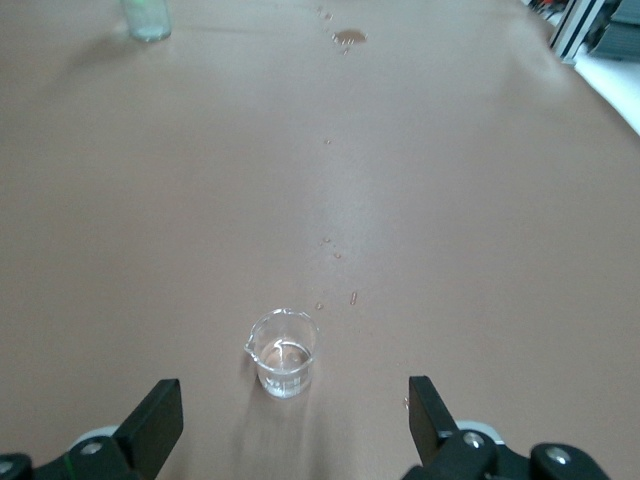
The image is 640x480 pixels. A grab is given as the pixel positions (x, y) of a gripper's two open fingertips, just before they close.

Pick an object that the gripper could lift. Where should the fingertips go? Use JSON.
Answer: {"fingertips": [[280, 405], [283, 362]]}

